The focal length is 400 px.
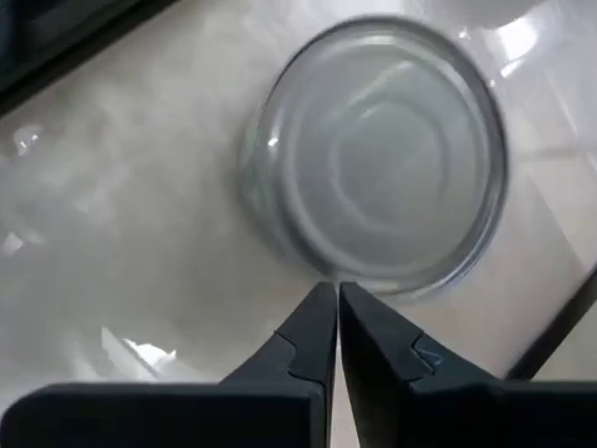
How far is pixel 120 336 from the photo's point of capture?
0.130 m

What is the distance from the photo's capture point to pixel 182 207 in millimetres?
135

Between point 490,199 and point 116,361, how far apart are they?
5.90 inches

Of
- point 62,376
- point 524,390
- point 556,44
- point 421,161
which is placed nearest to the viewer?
point 524,390

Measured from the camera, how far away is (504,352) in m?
0.177

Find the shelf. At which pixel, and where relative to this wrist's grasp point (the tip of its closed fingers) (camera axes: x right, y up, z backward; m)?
(185, 212), offset (-0.049, 0.024, -0.026)

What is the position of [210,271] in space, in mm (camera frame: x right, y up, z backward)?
(-30, -16, -138)

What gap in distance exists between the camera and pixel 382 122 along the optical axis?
148 millimetres

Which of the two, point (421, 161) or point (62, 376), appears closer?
point (62, 376)

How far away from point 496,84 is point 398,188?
0.227 ft

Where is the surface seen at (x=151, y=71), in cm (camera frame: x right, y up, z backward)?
(-4.8, 5.0, -13.2)

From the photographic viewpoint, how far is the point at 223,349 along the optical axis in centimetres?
14.0

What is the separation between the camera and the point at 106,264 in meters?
0.128

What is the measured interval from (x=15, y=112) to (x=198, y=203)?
0.059 m

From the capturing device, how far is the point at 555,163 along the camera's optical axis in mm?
184

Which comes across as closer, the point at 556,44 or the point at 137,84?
the point at 137,84

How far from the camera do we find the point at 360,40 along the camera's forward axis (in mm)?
142

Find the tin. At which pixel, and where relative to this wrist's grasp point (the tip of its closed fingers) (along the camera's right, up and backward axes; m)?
(378,154), offset (0.019, 0.046, -0.040)

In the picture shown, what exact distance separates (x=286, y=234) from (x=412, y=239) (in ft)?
0.161
